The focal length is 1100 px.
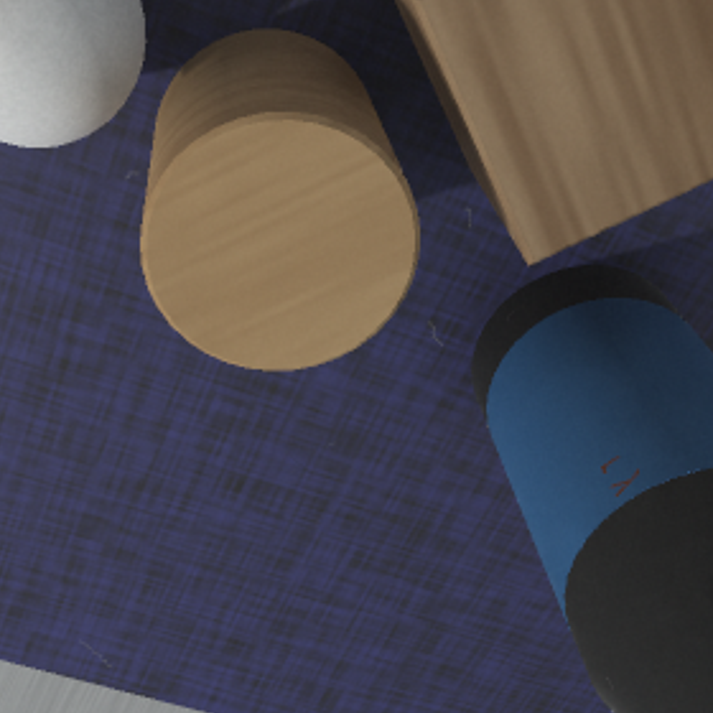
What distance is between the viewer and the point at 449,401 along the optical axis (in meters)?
0.237

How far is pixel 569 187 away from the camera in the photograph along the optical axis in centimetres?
16.6

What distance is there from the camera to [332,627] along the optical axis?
265 millimetres

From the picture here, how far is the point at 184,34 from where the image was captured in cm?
19.3

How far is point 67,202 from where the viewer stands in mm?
205

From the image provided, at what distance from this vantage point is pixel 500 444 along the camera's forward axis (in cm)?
21.1
